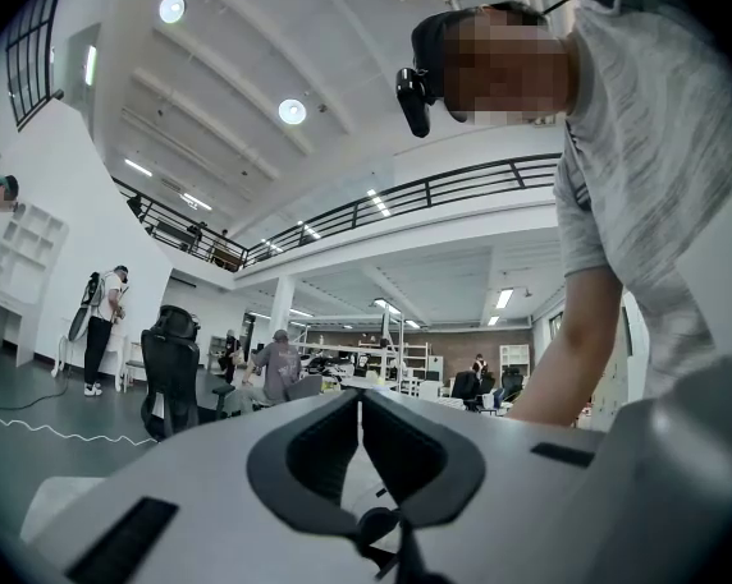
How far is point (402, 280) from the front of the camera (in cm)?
383.3

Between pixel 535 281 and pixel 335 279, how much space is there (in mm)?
4078

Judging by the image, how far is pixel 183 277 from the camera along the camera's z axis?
3.515m

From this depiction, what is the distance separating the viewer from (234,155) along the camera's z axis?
3.812m

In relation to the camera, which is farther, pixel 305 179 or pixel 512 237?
pixel 305 179

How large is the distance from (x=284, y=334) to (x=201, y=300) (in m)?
3.656

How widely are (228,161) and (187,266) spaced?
3.046 metres

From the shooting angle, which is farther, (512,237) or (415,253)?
(415,253)

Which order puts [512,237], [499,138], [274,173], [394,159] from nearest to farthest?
[512,237] → [499,138] → [394,159] → [274,173]

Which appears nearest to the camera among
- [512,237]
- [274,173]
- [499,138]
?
[512,237]

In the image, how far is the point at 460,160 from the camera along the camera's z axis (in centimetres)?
254.2

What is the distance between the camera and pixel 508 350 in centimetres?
489.9

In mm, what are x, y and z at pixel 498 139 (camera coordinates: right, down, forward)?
(2169, -2479, 2314)

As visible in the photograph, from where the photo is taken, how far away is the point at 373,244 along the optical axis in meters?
2.604

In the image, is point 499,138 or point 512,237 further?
point 499,138

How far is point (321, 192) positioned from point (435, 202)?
2628mm

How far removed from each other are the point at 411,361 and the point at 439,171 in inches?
205.42

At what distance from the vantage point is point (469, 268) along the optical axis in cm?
318.0

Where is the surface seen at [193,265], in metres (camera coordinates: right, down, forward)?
(-3.851, -0.621, 3.422)

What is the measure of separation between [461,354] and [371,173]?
17.789 feet

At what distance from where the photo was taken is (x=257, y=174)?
446.1 centimetres

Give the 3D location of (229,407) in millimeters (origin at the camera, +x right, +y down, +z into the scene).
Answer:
(-1829, 1559, 2024)

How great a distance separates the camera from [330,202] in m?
4.131
